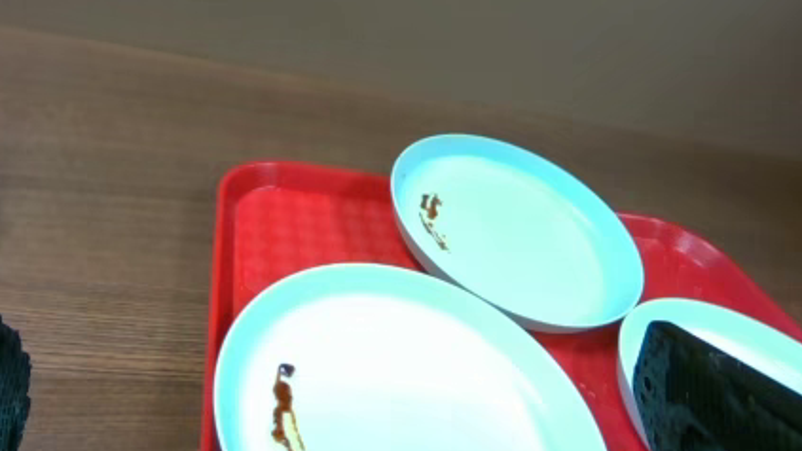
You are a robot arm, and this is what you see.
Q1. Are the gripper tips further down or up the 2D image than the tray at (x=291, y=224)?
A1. down

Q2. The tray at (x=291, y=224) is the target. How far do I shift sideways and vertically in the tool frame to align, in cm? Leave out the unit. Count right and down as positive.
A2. (-2.7, 16.0)

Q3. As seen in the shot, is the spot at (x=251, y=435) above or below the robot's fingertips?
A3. below

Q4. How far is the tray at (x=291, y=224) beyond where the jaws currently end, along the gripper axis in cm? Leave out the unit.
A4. 27.4

